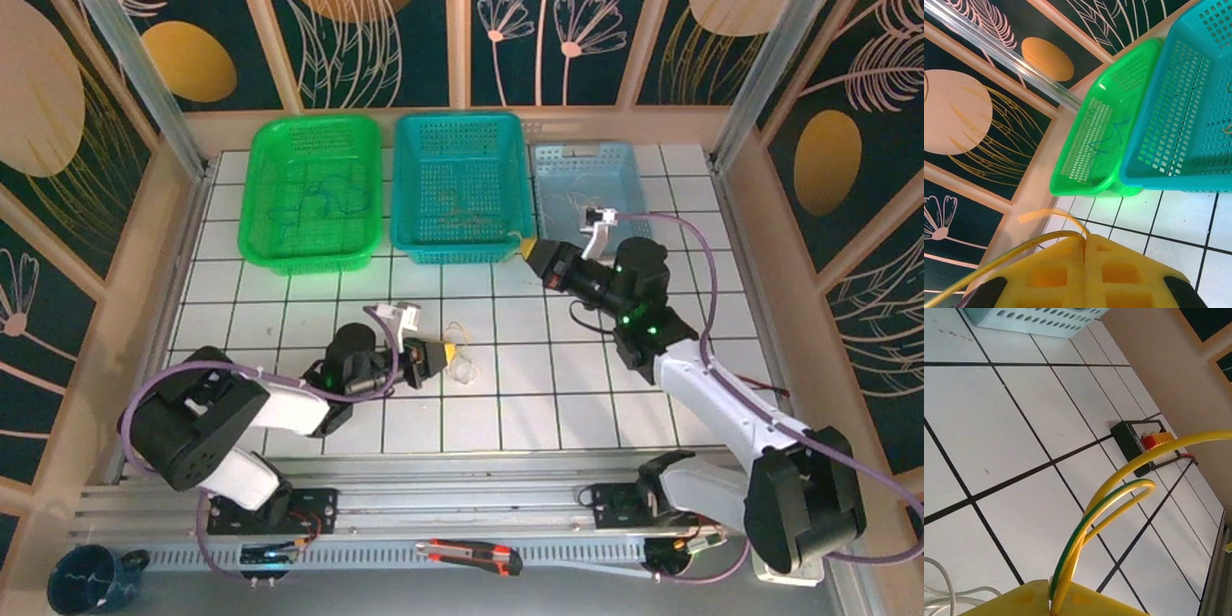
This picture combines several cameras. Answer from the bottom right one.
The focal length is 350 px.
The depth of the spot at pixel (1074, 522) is 27.2 cm.
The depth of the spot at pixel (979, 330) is 30.9 cm.
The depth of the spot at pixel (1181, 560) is 38.6 cm.
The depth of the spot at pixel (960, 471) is 20.8 cm.
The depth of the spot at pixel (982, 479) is 21.9 cm.
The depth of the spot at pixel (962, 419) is 23.3 cm.
